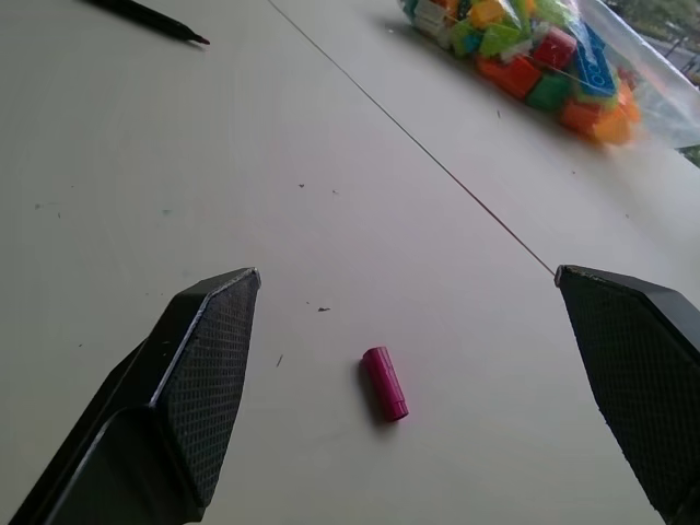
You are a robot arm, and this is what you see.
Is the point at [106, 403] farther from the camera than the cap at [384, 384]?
No

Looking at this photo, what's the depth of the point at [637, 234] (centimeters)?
Approximately 41.0 cm.

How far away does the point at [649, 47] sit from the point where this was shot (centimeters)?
Maybe 46.7 cm.

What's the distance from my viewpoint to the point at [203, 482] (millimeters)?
That's 69 mm.

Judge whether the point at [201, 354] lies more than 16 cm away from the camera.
No

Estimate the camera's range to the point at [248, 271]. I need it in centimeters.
Around 9.8 cm.

